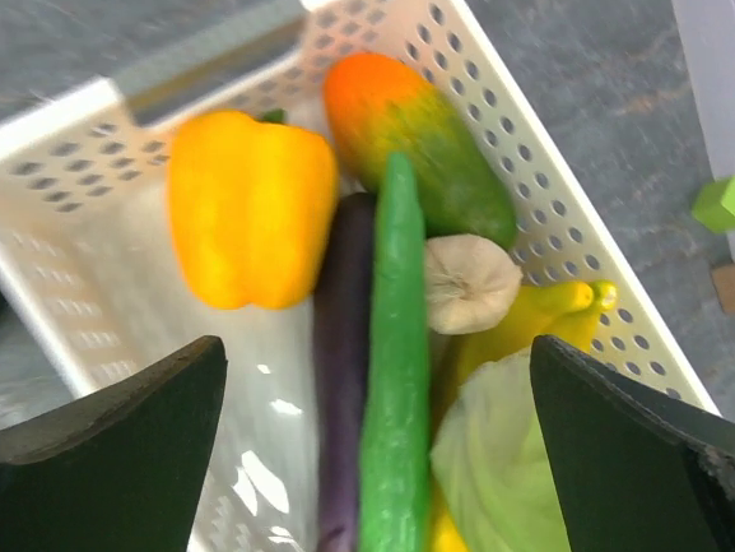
I'm wondering how far point <213, 240> is from point <367, 483>. Give it in inches.
Answer: 5 inches
How much distance separates the camera from point <705, 432>, in inches?
Answer: 3 inches
Who's farther from the camera here, point <17, 100> or point <213, 240>?
Answer: Point <17, 100>
Looking at this photo, would you say point <210, 339> is nearer to the camera than point <367, 483>? Yes or no?
Answer: Yes
What's the camera depth reading for point <321, 451>, in inches?
Answer: 10 inches
So how far away from us is point <356, 319> in this picture, in inches?
Answer: 10 inches
how far apart point <705, 432> and point <210, 339>
Give it in inches.
Answer: 4 inches
Distance between point <356, 319> and point <17, 100> please
Give it in inches.
Answer: 8 inches
